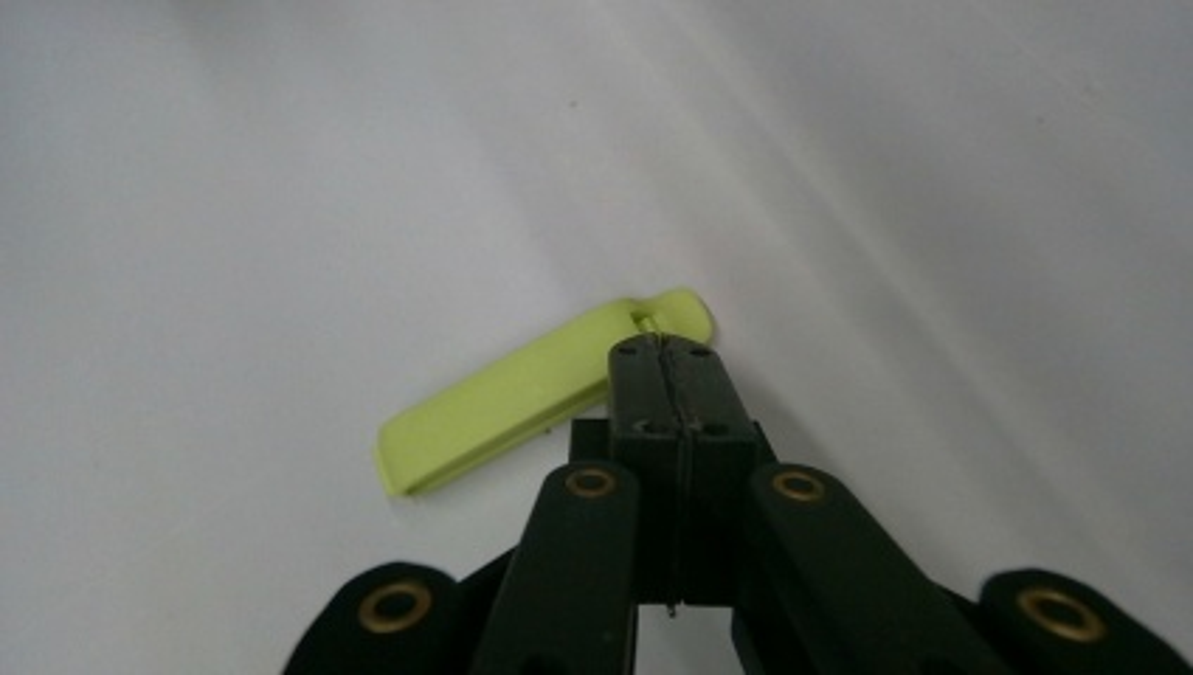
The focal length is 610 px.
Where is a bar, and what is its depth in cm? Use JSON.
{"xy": [521, 392], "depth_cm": 10.8}
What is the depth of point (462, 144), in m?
0.143
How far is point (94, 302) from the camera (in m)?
0.146
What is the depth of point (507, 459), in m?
0.119
